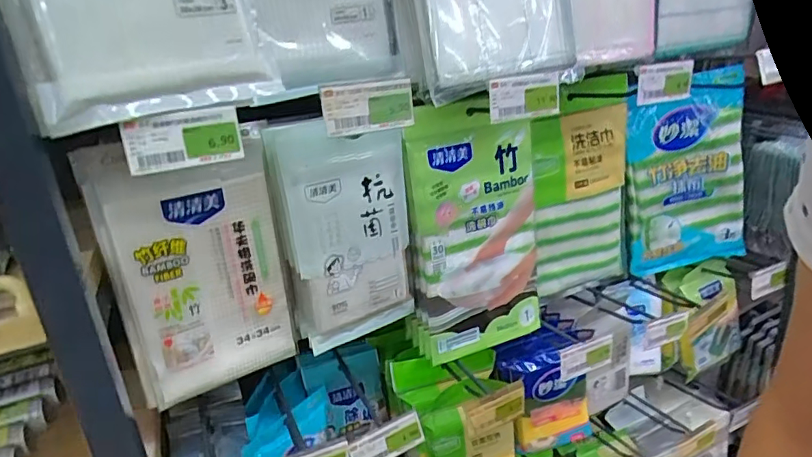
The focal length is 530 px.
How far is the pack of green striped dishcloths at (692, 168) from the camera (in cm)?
82.6
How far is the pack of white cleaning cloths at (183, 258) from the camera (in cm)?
53.4
